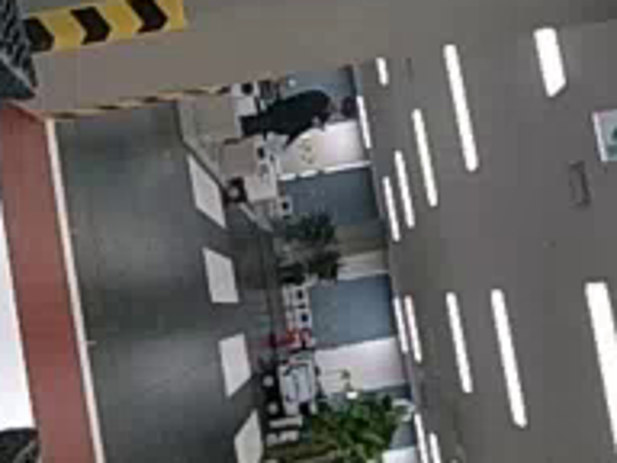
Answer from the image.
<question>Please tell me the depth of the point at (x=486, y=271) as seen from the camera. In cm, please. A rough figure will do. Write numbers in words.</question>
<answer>Six hundred eighty-eight centimetres.</answer>
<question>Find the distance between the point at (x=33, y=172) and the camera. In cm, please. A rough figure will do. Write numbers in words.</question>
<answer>Two hundred ninety-three centimetres.</answer>
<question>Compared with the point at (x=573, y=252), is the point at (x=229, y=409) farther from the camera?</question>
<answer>Yes.</answer>
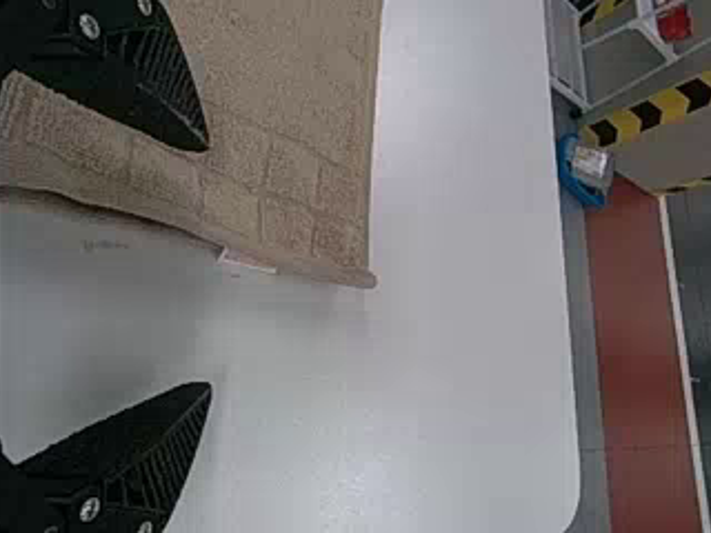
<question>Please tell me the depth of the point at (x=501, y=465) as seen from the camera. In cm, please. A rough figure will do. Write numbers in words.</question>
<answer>Thirty centimetres.</answer>
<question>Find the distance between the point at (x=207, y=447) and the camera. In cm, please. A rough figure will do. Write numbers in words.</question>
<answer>Twenty centimetres.</answer>
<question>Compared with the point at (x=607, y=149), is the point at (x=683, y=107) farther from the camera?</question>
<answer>No.</answer>
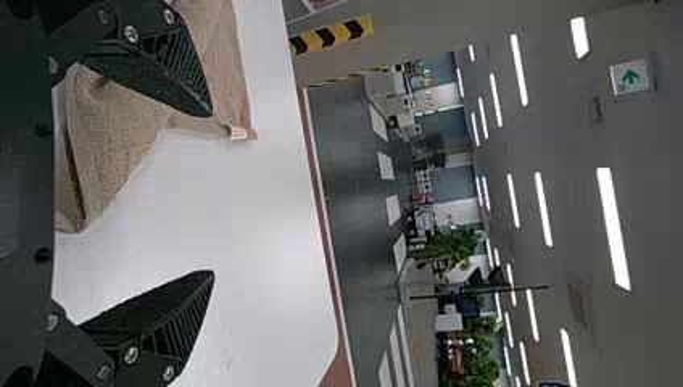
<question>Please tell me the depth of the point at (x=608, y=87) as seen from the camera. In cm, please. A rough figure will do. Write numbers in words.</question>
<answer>Three hundred twenty-six centimetres.</answer>
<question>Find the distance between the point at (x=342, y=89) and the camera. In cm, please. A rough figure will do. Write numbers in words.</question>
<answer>Four hundred eighty-one centimetres.</answer>
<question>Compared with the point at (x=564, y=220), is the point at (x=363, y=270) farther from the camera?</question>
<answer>No.</answer>
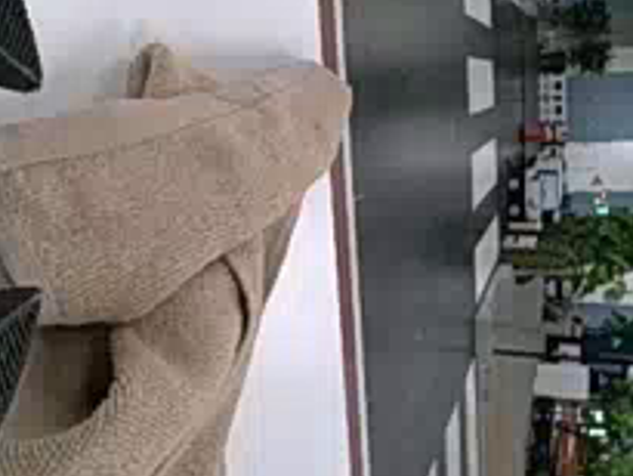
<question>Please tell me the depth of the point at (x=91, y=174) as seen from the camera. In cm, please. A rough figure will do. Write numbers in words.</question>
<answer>Twenty-three centimetres.</answer>
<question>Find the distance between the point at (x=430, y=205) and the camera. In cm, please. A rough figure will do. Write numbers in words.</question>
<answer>Four hundred eighty-seven centimetres.</answer>
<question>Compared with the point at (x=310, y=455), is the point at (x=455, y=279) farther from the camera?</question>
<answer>Yes.</answer>
